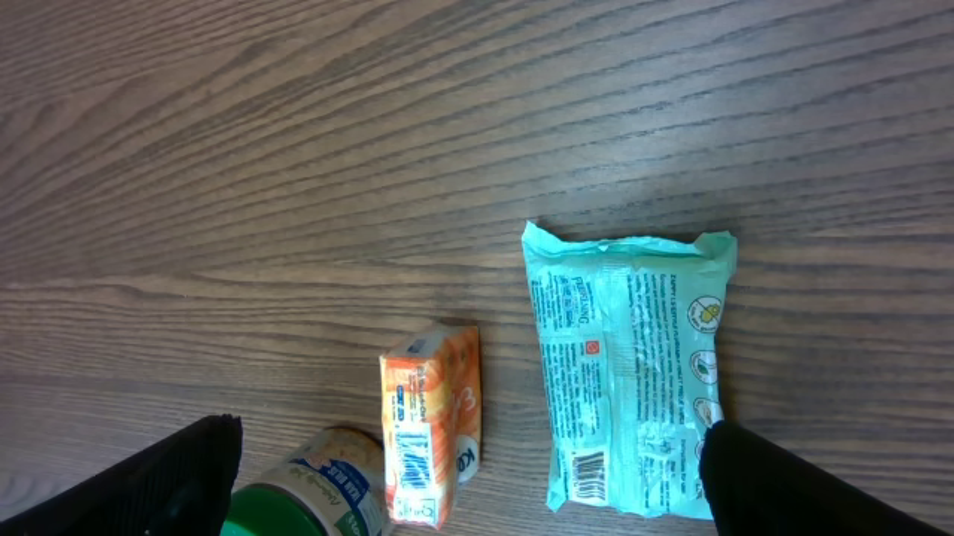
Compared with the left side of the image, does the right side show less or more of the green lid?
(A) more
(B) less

(B) less

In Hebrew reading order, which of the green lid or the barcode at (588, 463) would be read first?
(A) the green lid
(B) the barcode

(B) the barcode

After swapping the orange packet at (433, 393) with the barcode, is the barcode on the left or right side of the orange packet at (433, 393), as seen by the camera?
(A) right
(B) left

(B) left

